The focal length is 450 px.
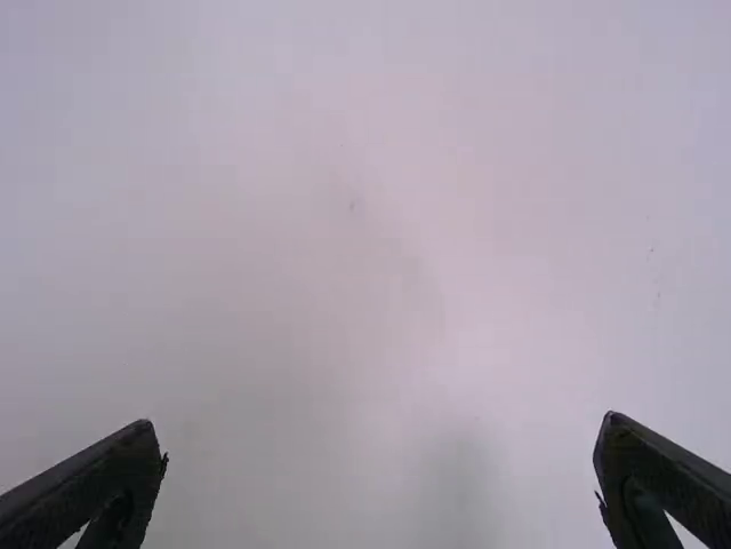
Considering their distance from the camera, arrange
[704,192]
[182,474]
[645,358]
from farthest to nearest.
[704,192]
[645,358]
[182,474]

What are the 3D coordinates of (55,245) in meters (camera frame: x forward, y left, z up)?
(0.140, 0.101, 0.011)

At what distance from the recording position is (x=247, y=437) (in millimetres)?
130

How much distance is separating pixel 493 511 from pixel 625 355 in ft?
0.23

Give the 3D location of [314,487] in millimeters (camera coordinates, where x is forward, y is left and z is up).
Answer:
(128, 18, -60)

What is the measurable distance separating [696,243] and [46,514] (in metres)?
0.21

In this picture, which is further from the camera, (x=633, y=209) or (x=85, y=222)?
(x=633, y=209)

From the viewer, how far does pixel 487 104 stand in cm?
17.8

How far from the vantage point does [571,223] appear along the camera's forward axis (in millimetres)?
166

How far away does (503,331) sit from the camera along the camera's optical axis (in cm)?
15.0

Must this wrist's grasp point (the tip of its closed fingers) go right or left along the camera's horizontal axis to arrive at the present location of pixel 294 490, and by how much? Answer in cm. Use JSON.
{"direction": "left", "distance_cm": 2.4}

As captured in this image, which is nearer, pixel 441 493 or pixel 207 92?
pixel 441 493

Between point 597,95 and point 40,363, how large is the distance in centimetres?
22.4

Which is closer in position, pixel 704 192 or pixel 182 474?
pixel 182 474

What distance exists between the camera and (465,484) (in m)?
0.13

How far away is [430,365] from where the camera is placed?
14.3 centimetres

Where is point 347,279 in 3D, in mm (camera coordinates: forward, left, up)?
(148, 9, 0)

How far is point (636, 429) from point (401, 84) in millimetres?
146

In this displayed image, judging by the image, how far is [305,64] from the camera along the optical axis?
0.17 m

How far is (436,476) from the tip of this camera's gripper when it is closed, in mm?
49

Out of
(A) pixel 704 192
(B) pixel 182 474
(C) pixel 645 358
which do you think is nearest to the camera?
(B) pixel 182 474

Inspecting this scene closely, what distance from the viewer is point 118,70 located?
162 millimetres

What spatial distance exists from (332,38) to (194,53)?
5.4cm

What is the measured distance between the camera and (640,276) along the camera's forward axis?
0.16 meters

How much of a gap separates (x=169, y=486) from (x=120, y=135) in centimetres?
11.6

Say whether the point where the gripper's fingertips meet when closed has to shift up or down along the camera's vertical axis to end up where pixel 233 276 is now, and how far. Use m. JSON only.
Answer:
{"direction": "up", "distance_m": 0.035}

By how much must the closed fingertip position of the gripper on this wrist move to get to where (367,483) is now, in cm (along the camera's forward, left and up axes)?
(3.5, 0.3, -2.5)
